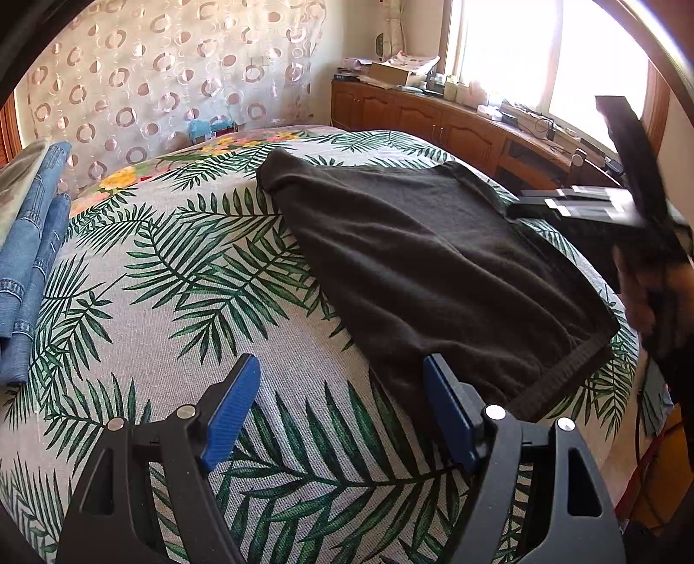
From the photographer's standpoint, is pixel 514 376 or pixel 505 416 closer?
pixel 505 416

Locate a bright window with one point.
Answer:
(542,57)

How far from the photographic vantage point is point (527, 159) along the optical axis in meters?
0.851

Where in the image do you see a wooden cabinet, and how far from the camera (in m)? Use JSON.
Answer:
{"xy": [434, 117], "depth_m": 1.149}

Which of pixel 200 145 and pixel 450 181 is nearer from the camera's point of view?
pixel 450 181

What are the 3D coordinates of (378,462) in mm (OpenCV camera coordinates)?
(16, 70, 95)

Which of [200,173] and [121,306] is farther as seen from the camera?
[200,173]

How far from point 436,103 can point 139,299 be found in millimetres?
1515

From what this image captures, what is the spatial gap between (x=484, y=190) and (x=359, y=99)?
1757 millimetres

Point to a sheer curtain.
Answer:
[174, 74]

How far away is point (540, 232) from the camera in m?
0.219

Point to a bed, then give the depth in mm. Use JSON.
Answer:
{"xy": [182, 269], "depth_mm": 156}

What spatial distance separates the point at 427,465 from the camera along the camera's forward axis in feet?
0.306

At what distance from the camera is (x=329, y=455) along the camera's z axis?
96mm

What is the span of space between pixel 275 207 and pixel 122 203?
0.193 metres

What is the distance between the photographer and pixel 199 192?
22.1cm

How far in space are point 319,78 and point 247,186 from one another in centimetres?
200.1

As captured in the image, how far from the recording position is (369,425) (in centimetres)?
10.5

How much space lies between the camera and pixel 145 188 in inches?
9.15

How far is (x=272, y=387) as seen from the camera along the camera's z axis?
0.113m

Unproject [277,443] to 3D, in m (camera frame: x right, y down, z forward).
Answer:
(-0.026, 0.062, 0.097)
